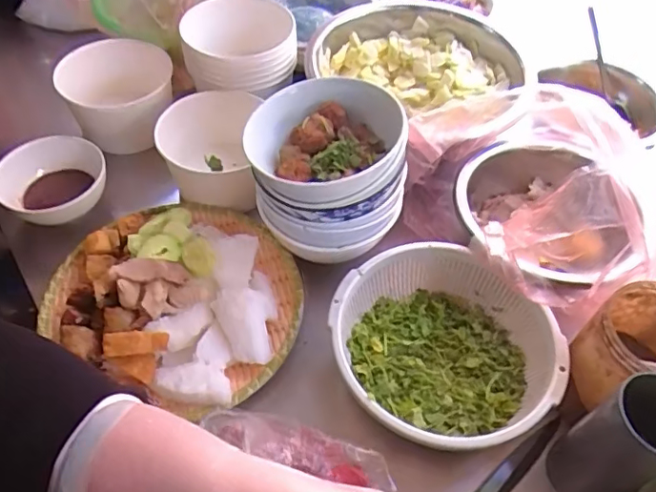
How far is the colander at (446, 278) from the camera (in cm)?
49.5
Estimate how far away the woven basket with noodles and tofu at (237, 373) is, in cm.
53.0
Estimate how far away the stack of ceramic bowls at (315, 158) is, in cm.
55.2
